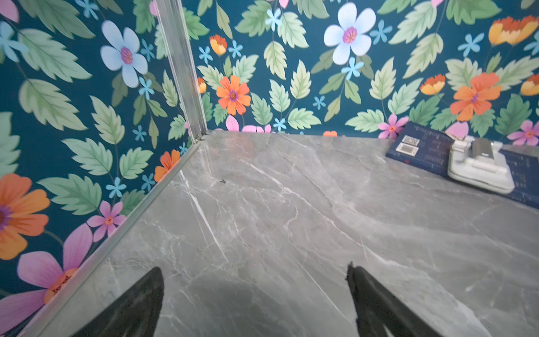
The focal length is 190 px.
How far ahead of your fingertips is the dark blue book at (422, 152), counting only the way the gripper faces? Answer in a sentence. In the gripper's forward direction, the gap from the tips to the dark blue book at (422, 152) measures 0.251 m.
What's the lateral misalignment of the dark blue book at (422, 152) relative to the jaws? Answer in a sentence. To be in line with the dark blue book at (422, 152), the fingertips should slide 0.300 m to the right.
